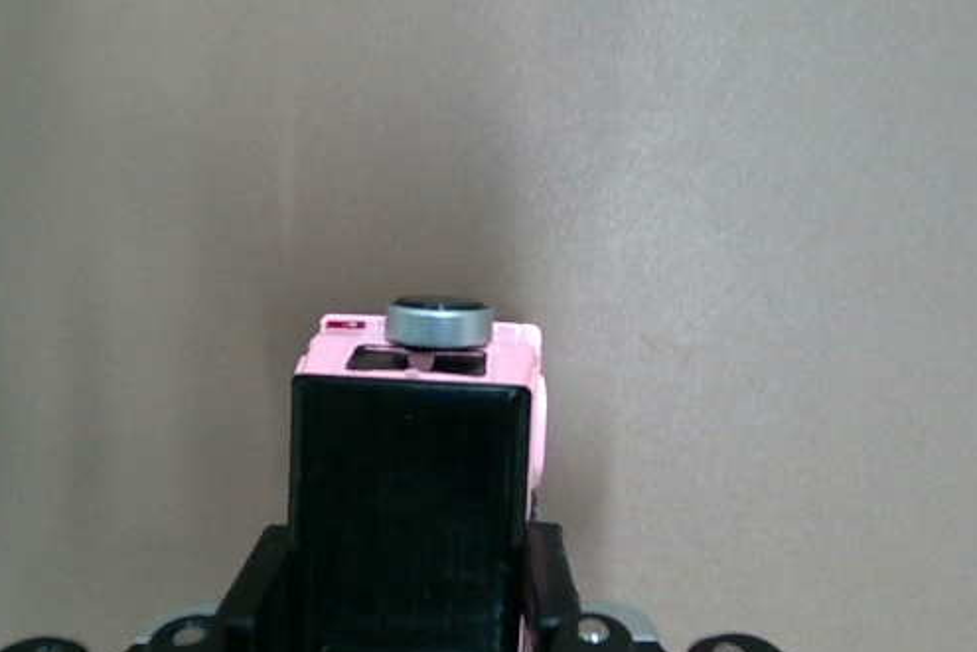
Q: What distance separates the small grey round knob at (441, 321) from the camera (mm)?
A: ~137 mm
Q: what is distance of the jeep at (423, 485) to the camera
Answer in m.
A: ~0.126 m
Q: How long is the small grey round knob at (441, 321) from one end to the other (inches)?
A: ~0.8 in
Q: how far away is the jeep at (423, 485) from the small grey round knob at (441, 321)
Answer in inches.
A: ~1.1 in
